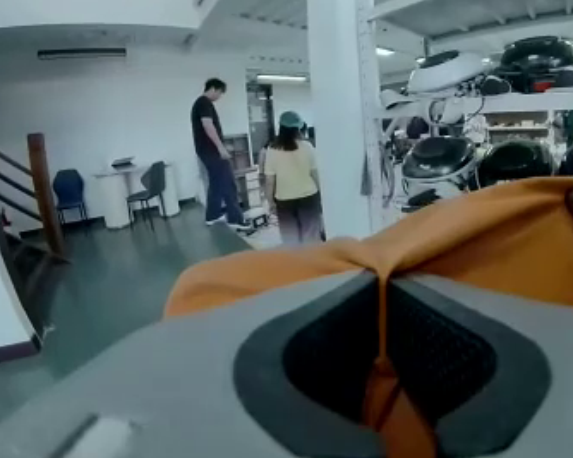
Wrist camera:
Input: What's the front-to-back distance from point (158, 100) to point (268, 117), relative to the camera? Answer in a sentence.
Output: Point (268, 117) sits 0.95 m further back.
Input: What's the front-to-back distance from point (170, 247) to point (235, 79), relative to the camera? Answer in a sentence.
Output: Point (235, 79) sits 0.98 m further back.
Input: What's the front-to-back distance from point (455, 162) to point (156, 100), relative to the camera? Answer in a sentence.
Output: Point (156, 100) sits 2.52 m further back.
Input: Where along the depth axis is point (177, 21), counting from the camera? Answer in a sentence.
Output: It's about 2.28 m away.
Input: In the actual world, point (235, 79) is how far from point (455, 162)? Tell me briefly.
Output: approx 3.94 m
